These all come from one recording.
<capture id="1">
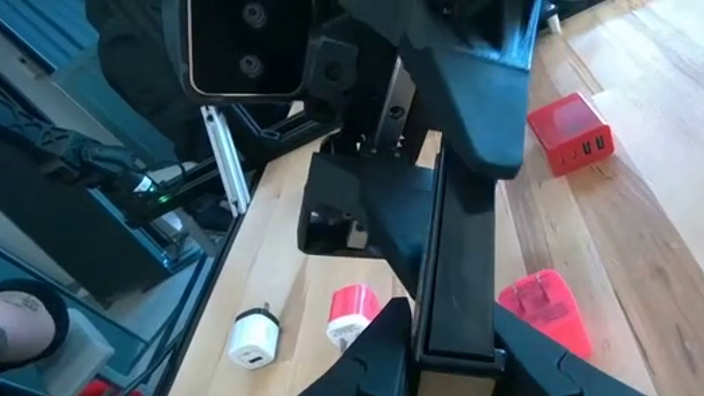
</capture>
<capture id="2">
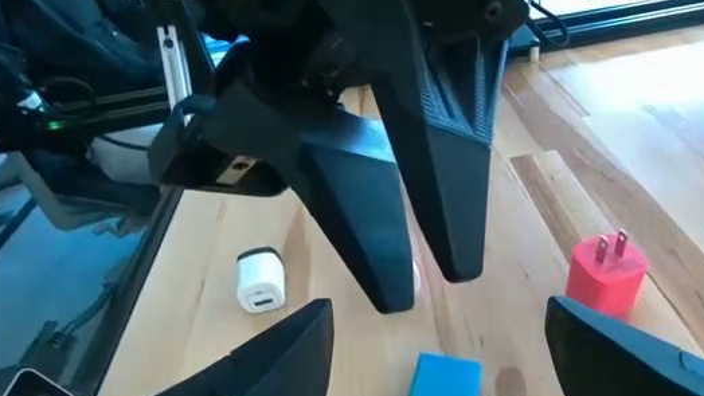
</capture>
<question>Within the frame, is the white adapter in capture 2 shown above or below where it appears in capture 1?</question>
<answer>above</answer>
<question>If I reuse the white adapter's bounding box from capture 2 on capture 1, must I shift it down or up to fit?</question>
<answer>down</answer>
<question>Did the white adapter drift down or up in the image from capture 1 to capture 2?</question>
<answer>up</answer>
